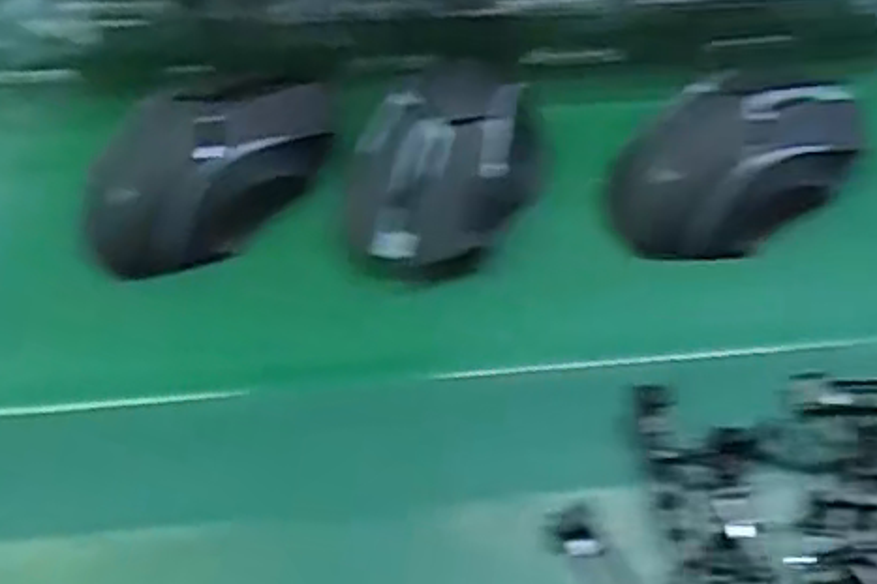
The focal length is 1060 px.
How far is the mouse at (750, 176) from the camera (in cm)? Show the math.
Edges: (619, 236), (846, 84)
Real size ≈ 11.2 cm
Size in the image = √((846 - 619)² + (236 - 84)²) = 273 px
Distance from the camera = focal length · real size / size in the image = 1060 · 11.2 / 273 = 43.5 cm
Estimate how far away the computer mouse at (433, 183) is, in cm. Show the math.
Edges: (445, 61), (445, 279)
Real size ≈ 8.9 cm
Size in the image = 279 - 61 = 218 px
Distance from the camera = focal length · real size / size in the image = 1060 · 8.9 / 218 = 43.3 cm
